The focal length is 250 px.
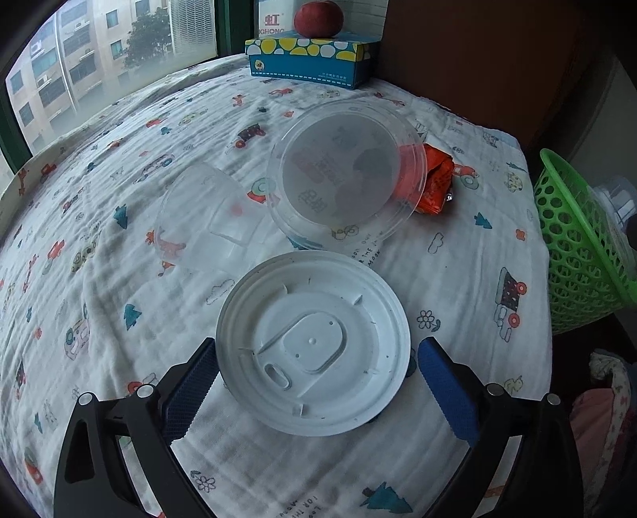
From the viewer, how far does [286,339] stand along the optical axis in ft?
0.404

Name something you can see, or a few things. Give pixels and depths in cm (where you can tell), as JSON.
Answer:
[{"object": "window", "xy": [80, 59]}, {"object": "green basket", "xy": [577, 247]}, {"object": "bed", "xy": [119, 279], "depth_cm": 13.7}, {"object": "white lid", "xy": [313, 346], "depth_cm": 12.1}]

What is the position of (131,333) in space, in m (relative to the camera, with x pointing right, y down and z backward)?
(-0.120, 0.040, -0.121)

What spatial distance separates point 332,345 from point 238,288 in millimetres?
57

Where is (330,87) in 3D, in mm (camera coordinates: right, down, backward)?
(21, -296, -313)

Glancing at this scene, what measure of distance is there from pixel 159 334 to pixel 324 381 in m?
0.101

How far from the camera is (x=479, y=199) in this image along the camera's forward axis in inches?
7.36

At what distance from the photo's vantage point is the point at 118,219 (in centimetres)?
16.2

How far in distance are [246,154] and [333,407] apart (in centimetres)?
21.9

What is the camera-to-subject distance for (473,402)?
61 mm

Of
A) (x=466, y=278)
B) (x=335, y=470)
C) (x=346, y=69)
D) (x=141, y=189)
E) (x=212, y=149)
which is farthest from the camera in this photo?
(x=346, y=69)

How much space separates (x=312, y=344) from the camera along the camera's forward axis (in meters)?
0.122

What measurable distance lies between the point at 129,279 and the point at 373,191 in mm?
182

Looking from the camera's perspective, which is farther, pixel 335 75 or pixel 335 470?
pixel 335 75

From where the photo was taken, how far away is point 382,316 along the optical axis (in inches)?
4.98

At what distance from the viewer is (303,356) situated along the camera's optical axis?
119 mm

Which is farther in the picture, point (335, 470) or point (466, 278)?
point (466, 278)

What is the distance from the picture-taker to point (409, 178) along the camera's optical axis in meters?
0.147
